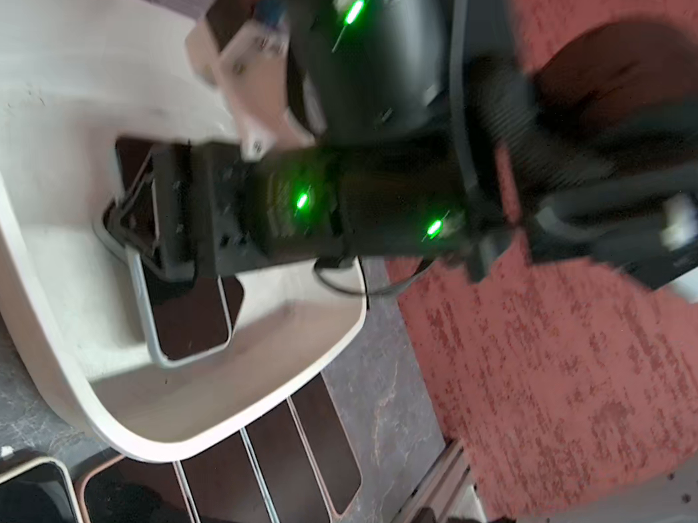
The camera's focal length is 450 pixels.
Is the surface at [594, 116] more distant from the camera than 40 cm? No.
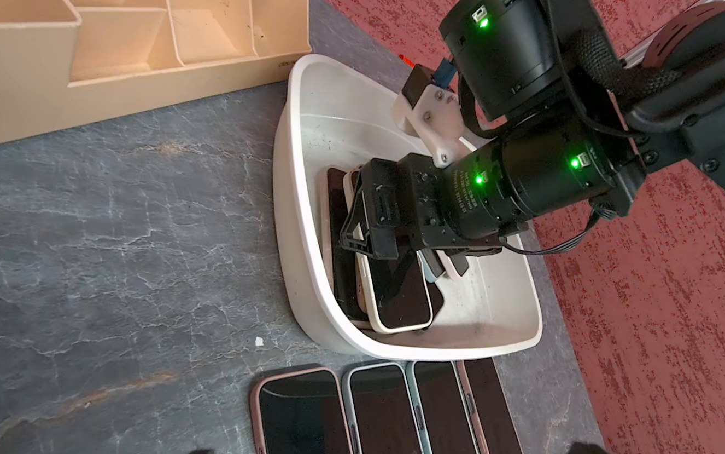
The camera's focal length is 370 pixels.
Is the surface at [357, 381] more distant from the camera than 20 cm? Yes.
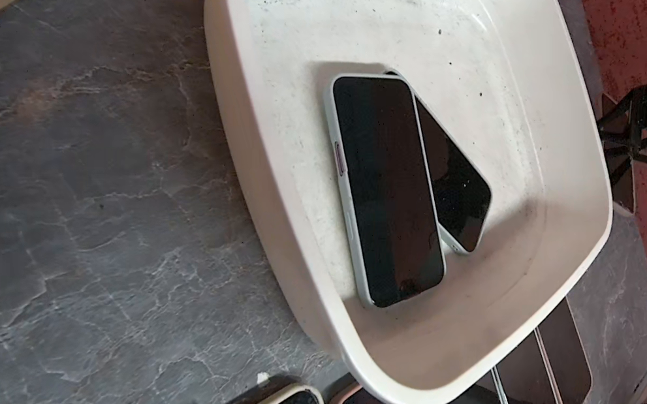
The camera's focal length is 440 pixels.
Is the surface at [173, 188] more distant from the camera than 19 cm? Yes.
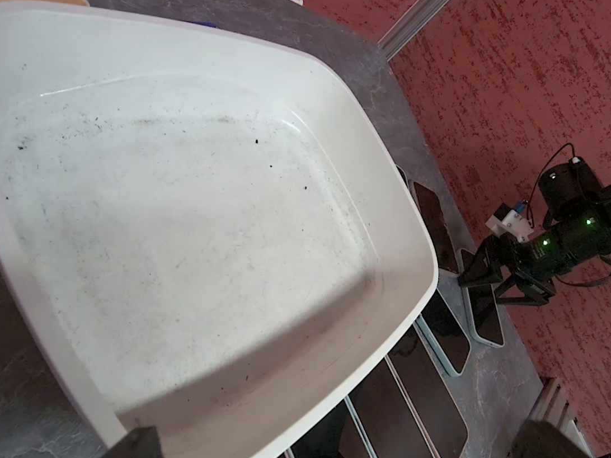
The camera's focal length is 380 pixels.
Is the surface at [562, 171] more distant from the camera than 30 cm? Yes.
